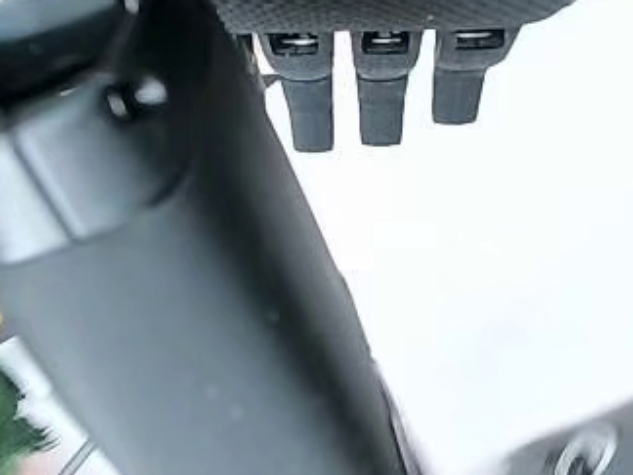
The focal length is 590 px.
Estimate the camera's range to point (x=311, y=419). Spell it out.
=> seven centimetres
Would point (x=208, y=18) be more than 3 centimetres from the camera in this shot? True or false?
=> true
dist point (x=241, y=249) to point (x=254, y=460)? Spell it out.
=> three centimetres
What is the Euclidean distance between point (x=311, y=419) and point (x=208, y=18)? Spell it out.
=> five centimetres
